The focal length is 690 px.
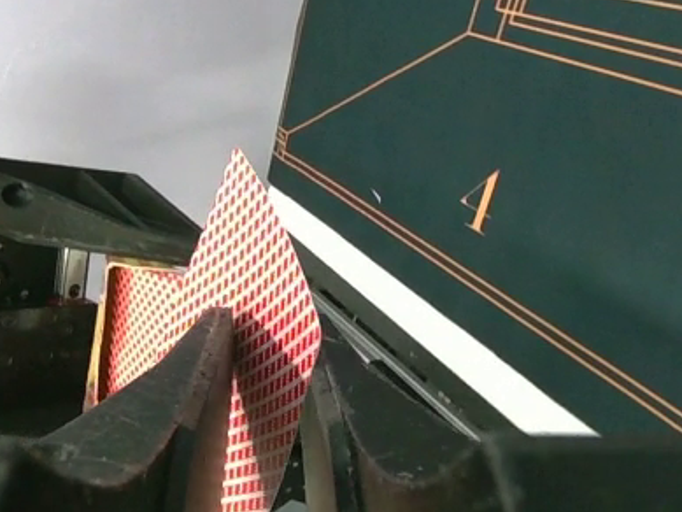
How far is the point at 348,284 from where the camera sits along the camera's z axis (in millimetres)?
599

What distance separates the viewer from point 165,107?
2.105ft

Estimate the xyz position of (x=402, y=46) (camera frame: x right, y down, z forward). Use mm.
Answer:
(46, -161, 531)

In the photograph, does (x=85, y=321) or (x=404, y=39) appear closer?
(x=85, y=321)

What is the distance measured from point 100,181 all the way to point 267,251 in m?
0.147

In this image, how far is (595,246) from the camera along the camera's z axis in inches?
16.03

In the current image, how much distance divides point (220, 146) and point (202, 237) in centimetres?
55.1

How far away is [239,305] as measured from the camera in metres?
0.142

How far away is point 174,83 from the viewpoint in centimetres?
63.4

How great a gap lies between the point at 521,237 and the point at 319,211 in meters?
0.226

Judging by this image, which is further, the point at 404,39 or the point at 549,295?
the point at 404,39

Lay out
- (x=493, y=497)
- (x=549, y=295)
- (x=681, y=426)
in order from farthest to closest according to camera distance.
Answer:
1. (x=549, y=295)
2. (x=681, y=426)
3. (x=493, y=497)

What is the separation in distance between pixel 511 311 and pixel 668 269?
0.109 metres

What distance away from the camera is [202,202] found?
0.709 meters

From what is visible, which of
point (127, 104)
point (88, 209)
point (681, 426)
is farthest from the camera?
point (127, 104)

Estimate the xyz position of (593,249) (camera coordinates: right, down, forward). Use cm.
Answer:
(14.4, -0.4, 40.8)

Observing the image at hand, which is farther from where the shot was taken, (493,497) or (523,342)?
(523,342)

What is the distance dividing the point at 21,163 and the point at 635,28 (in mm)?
322

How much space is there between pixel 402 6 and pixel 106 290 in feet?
1.325

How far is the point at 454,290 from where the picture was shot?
1.636 ft

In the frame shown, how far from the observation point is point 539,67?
43.2cm

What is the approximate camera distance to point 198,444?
77mm

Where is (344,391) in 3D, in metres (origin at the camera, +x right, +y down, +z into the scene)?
(0.000, 0.019, 0.096)
